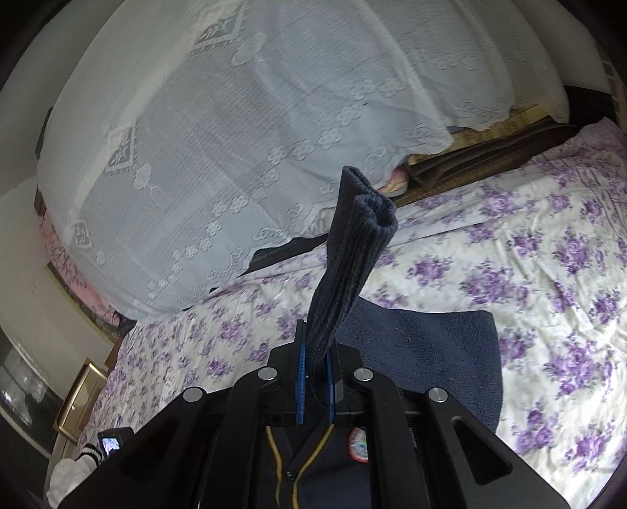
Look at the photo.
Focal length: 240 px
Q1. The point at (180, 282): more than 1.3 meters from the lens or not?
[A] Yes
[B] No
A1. B

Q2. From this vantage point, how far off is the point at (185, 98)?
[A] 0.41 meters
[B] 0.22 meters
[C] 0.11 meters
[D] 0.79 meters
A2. A

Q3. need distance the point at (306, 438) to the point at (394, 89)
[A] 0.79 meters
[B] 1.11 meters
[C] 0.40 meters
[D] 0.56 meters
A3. D

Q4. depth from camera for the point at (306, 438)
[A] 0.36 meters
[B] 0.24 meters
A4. B

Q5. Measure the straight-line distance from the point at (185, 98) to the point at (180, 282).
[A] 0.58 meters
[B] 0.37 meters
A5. A

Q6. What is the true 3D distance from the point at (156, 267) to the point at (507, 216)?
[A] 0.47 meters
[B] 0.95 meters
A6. B

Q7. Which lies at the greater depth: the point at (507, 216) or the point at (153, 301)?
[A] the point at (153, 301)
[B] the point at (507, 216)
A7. A

